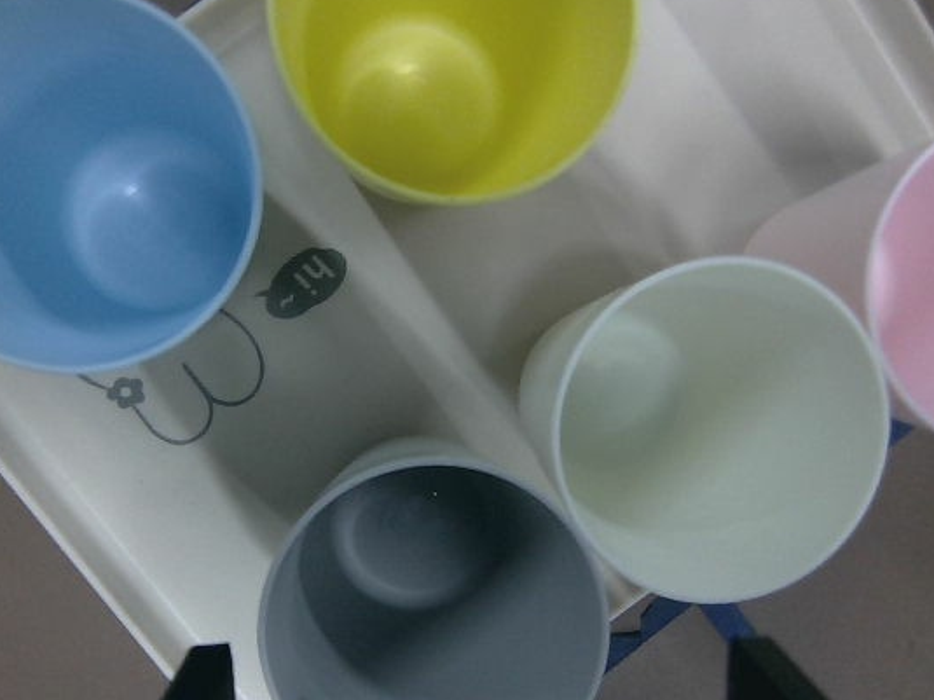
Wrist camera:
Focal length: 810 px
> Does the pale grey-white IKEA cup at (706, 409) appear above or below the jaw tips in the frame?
The pale grey-white IKEA cup at (706, 409) appears above the jaw tips in the frame.
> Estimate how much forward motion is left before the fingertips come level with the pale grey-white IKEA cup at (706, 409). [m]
0.097 m or so.
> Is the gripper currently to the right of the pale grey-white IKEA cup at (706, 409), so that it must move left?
No
